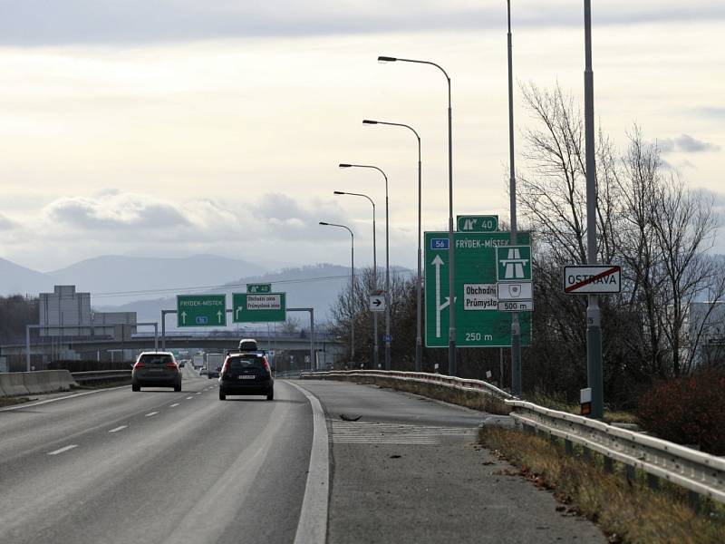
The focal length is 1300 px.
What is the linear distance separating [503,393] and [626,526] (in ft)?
68.4

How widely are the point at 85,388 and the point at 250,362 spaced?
49.4 ft

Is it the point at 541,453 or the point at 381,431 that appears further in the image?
the point at 381,431

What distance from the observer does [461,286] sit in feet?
139

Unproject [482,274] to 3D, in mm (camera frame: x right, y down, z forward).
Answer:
(3894, 73, 42000)

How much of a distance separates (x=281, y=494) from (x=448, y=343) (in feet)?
99.3

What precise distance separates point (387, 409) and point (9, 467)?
1657cm

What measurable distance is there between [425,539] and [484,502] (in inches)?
95.3

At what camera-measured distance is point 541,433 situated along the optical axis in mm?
18422

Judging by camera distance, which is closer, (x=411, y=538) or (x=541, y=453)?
(x=411, y=538)

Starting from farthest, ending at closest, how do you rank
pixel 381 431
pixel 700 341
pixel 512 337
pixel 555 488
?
pixel 700 341 > pixel 512 337 > pixel 381 431 > pixel 555 488

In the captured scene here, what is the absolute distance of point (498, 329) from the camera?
42500mm

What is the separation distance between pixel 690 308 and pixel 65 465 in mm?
31523

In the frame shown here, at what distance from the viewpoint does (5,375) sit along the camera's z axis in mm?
38250

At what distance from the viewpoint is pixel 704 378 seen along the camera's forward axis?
70.3 feet

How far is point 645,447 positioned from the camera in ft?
38.0

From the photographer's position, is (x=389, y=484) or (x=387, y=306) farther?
(x=387, y=306)

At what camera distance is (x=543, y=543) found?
9.92m

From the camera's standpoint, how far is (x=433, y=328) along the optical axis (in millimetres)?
43094

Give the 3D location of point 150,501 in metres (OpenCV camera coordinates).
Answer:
(-2.04, 2.22, 12.51)

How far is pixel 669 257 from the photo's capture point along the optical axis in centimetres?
4356

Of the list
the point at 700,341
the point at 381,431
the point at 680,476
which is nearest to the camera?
the point at 680,476

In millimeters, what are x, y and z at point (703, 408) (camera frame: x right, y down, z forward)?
(5190, 2075, 19703)
